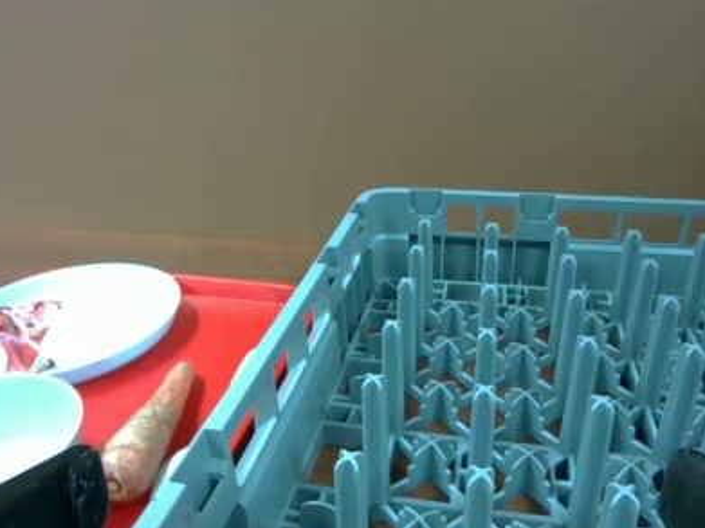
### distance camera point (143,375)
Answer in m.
0.446 m, roughly.

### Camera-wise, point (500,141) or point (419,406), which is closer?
Point (419,406) is closest.

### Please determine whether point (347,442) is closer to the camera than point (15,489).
No

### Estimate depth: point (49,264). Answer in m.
That's 0.654 m.

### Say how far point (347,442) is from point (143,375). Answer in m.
About 0.176 m.

